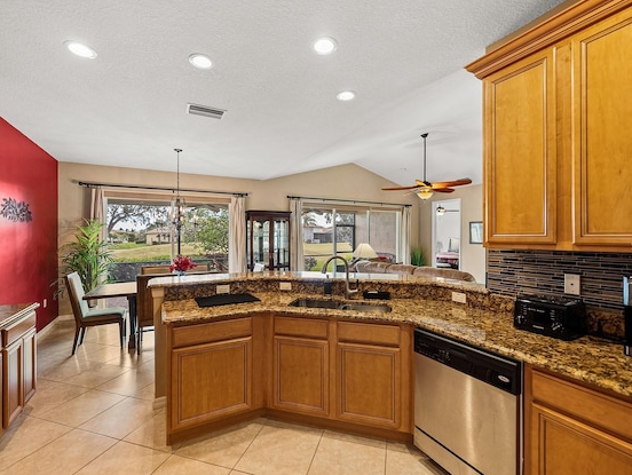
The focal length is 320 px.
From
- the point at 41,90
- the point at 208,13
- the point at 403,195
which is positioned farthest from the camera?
the point at 403,195

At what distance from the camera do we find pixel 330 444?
2.06 meters

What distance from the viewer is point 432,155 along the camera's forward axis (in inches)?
246

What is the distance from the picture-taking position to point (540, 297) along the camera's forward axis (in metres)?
1.79

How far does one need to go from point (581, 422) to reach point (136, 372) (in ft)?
11.4

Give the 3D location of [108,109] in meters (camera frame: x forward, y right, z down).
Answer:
(2.89, -1.91, -1.17)

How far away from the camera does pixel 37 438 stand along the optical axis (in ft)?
6.77

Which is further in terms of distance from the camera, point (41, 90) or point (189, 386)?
point (41, 90)

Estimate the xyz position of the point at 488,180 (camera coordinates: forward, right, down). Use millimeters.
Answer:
(1953, 1039, -344)

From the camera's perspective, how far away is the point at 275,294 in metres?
2.72

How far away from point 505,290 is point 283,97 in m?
2.30

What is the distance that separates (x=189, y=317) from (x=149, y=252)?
438cm

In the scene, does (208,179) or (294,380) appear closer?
(294,380)

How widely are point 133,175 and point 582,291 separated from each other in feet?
19.9

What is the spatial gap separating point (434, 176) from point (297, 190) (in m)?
3.06

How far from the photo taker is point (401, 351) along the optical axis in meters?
2.00

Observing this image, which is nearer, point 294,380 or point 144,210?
point 294,380

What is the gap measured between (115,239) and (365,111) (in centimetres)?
474

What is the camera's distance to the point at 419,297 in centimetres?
259

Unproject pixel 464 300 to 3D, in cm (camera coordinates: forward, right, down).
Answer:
(235, 109, 47)

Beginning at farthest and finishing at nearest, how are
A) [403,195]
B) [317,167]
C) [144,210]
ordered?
[403,195] → [317,167] → [144,210]

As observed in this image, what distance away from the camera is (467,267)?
7258 mm

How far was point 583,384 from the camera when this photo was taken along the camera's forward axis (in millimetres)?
1232
